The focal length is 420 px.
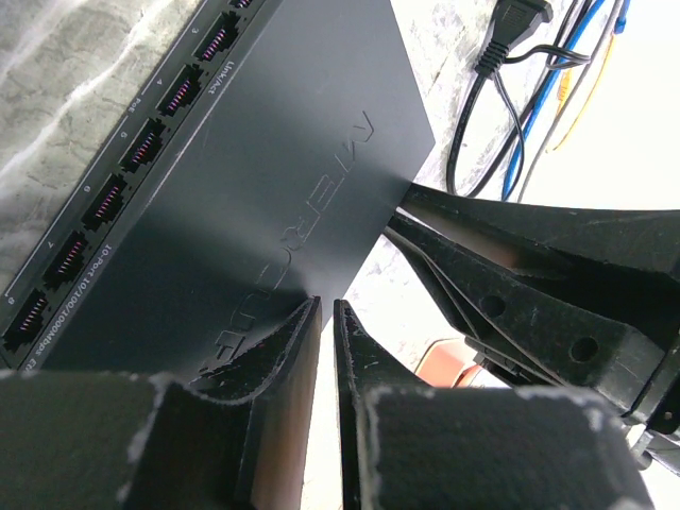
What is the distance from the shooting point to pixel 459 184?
0.960 feet

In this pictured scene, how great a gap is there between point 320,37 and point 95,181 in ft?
0.204

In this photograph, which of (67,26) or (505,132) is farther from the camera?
(505,132)

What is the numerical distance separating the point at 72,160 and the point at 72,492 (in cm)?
8.3

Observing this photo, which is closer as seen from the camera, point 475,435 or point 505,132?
point 475,435

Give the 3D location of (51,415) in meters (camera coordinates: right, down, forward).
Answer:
(-0.022, 0.012, 0.032)

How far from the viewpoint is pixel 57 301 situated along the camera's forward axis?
0.276 ft

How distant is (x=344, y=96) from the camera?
0.379 feet

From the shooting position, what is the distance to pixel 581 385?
10.5cm

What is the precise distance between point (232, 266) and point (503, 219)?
3.78 inches

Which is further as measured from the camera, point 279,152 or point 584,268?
point 584,268

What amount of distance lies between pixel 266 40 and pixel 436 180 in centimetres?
18.6

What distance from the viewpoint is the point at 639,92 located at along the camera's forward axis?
0.657 m

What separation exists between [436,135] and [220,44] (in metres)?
0.162

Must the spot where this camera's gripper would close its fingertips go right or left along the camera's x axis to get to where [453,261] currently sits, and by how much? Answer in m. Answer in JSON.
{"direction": "right", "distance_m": 0.048}

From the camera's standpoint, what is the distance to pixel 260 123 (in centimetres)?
9.7

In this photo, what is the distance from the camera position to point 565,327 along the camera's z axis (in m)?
0.117

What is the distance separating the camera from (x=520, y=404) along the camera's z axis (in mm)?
33

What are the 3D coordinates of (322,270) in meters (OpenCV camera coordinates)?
(-0.006, 0.004, 0.148)

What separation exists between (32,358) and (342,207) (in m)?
0.093

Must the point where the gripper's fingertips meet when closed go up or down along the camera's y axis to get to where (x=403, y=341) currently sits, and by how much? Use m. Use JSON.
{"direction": "down", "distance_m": 0.054}

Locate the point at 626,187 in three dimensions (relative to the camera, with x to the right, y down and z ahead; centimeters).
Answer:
(49.5, -12.1, 70.8)

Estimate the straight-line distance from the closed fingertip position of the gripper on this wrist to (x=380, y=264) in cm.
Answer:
10.3

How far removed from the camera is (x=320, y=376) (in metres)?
0.249

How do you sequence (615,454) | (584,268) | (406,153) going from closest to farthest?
(615,454) < (584,268) < (406,153)

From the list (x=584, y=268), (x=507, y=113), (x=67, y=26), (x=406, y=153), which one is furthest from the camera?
(x=507, y=113)

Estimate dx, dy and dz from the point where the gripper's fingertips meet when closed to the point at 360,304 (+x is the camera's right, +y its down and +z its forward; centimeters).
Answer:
(1.9, 1.0, 9.9)
